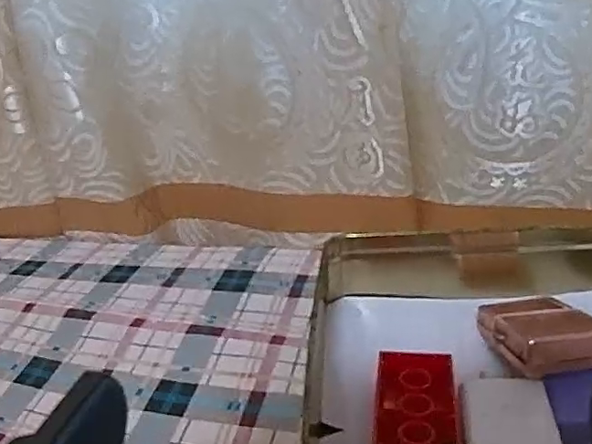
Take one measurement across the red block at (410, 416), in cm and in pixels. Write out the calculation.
Real size ≈ 3.2 cm
Endpoints: (373, 416), (459, 416)
Apparent size = 459 − 373 = 86 px
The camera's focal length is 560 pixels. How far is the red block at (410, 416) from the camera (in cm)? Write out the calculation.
Distance = focal length × real size ÷ apparent size = 560 × 3.2 ÷ 86 = 20.8 cm
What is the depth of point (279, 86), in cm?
35.3
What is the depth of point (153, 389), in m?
0.254
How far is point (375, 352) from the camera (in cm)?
26.6
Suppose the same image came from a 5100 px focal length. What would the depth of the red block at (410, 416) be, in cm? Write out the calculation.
Distance = focal length × real size ÷ apparent size = 5100 × 3.2 ÷ 86 = 189.8 cm
